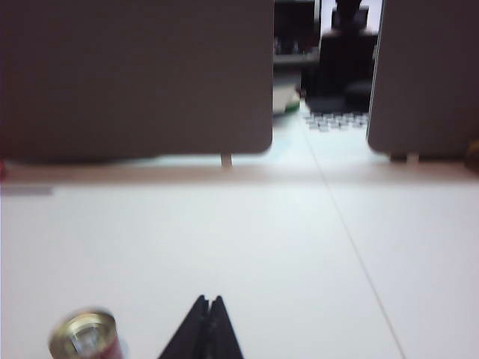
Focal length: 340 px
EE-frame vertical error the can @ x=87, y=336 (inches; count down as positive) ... 7.3
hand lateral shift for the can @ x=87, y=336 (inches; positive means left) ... 5.0
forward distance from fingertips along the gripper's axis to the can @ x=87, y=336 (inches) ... 4.5
